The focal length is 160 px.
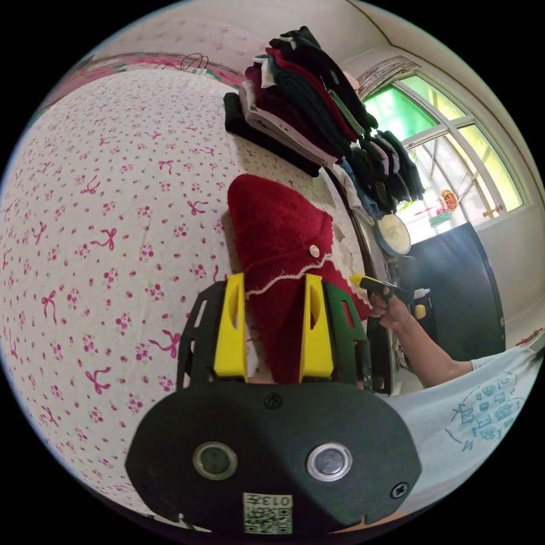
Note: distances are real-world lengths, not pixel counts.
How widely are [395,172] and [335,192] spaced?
1.037ft

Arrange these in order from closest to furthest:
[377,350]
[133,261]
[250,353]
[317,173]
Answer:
[133,261], [250,353], [317,173], [377,350]

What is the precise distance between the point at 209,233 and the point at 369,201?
2.510 ft

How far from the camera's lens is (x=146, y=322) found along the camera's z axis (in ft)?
0.417

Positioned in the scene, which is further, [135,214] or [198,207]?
[198,207]

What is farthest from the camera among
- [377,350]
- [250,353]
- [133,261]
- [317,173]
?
[377,350]

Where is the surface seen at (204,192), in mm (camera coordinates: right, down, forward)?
(-106, -125, 207)

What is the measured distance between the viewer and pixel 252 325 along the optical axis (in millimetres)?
204

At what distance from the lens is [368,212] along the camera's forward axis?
2.347ft

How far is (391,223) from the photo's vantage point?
0.876 m

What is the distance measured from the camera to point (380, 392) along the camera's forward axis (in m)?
0.634

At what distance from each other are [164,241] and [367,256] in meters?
0.750

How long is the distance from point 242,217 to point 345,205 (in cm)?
72.7

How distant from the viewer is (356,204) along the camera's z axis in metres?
0.656

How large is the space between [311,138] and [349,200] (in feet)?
1.337

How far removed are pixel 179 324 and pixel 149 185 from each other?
0.599ft

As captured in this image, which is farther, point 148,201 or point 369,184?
point 369,184

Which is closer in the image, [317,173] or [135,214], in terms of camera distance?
[135,214]

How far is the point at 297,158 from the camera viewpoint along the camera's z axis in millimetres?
449

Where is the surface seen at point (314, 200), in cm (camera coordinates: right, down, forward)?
(13.4, -25.2, 48.7)

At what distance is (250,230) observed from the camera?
0.578 ft

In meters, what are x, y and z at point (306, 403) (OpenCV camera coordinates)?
(0.011, 0.044, 0.044)

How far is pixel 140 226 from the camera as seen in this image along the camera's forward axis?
0.461 ft
